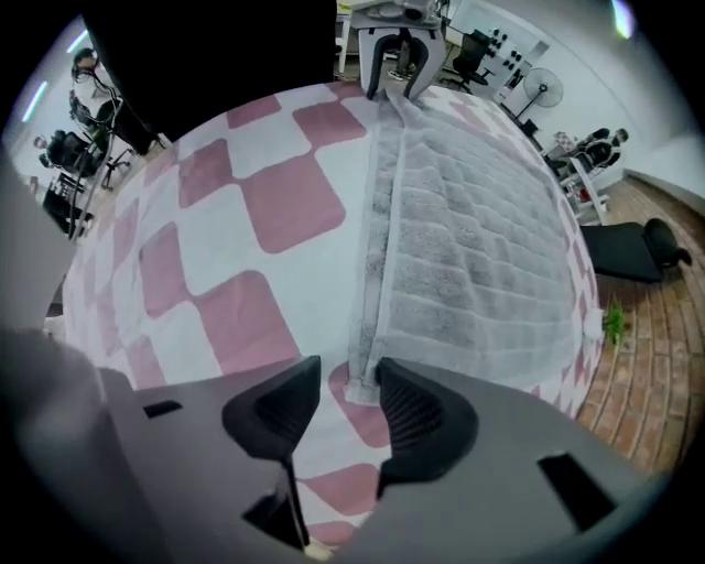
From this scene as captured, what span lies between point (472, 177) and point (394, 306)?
166 millimetres

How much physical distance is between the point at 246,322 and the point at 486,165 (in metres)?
0.30

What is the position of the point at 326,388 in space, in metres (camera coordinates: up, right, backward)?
(-0.072, -0.018, -0.097)

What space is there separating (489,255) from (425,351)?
107 mm

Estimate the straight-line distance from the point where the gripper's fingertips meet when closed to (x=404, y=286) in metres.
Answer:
0.07

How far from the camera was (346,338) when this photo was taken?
0.342 ft

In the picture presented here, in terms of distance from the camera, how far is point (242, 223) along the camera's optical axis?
107 millimetres

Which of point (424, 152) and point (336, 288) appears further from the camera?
point (424, 152)

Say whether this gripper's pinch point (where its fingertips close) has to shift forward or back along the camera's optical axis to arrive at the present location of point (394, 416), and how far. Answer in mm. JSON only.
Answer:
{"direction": "back", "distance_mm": 31}

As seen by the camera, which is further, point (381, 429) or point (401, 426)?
point (381, 429)

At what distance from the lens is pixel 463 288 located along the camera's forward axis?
0.394ft

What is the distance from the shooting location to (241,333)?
3.78 inches

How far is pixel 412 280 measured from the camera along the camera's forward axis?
0.12 metres

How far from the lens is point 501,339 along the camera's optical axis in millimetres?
116

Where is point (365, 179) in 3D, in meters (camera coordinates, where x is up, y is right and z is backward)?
(0.083, 0.010, -0.125)

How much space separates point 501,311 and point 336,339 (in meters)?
0.15

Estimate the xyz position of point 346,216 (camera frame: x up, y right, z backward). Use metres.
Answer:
(0.046, -0.005, -0.117)

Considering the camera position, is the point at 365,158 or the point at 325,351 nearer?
the point at 325,351

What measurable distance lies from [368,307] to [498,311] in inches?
4.80

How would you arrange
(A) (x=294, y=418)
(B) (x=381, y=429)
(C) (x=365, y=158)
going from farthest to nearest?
1. (C) (x=365, y=158)
2. (B) (x=381, y=429)
3. (A) (x=294, y=418)

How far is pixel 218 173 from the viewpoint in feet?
0.36

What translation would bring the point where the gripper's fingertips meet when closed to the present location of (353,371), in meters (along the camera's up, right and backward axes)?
(-0.009, 0.007, 0.005)

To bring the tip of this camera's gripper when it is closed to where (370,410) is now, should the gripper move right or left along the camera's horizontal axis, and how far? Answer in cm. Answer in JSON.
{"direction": "right", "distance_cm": 1.9}

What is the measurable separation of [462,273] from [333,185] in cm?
12.6

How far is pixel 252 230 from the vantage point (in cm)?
10.7

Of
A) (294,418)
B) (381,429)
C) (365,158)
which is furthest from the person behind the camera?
(365,158)

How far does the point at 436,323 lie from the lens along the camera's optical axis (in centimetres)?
12.0
